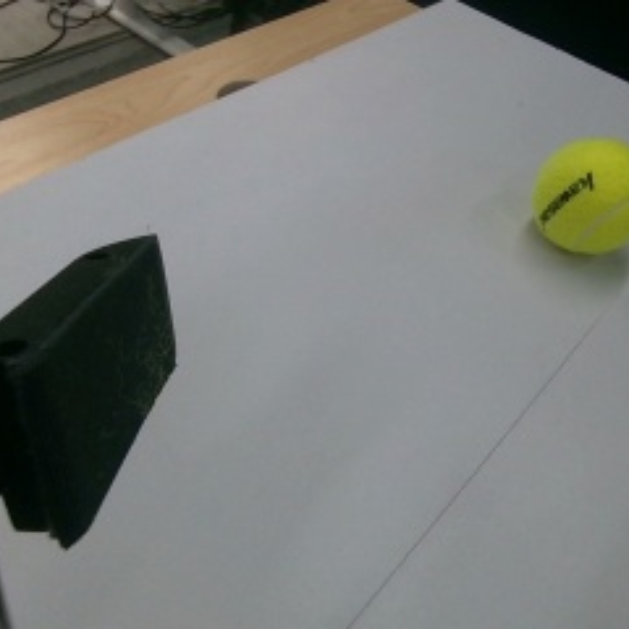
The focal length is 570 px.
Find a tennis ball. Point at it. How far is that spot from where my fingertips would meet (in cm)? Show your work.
Where the fingertips would meet: pixel (399, 289), depth ≈ 10.8 cm
Tennis ball: pixel (593, 192), depth ≈ 30.2 cm
Ahead = object depth - fingertip depth = 30.2 - 10.8 = 19.4 cm
Right of the fingertips ≈ 11.2 cm
Down from the fingertips ≈ -6.0 cm
Distance = √(ahead² + right² + down²) = √(19.4² + 11.2² + (-6.0)²) = 23.2 cm
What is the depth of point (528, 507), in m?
0.242
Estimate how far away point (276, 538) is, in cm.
22.0
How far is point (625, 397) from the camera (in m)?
0.285
